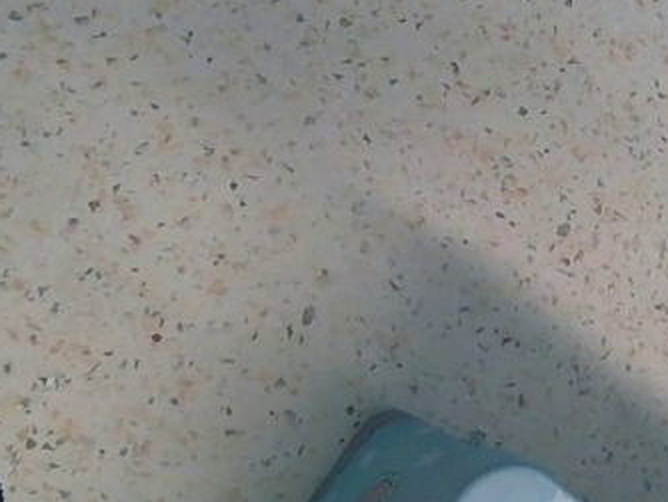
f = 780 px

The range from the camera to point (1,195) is 0.202 m.
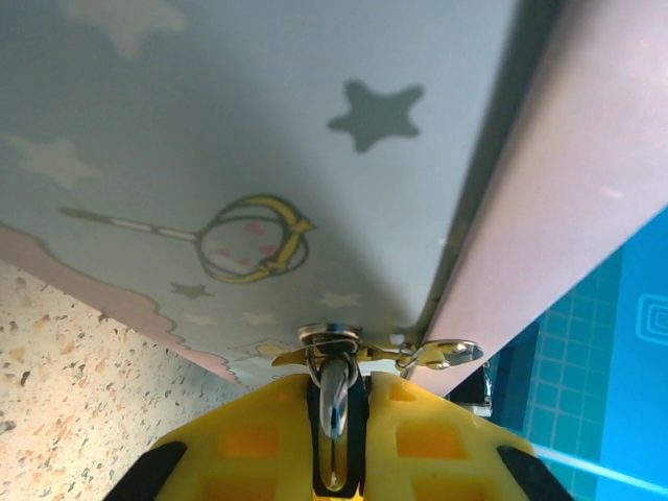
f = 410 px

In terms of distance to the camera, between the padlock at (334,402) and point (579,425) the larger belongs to point (579,425).
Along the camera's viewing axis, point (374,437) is 0.065 m out.
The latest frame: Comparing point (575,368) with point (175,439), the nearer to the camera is point (175,439).
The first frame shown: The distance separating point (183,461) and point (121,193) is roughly 0.073 m.
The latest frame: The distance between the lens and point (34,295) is 0.096 m.
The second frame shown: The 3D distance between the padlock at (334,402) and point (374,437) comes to 0.010 m.
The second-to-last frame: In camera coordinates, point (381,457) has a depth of 0.202 m.
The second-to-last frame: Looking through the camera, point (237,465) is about 0.214 m away.
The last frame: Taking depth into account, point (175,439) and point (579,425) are 0.724 m apart.
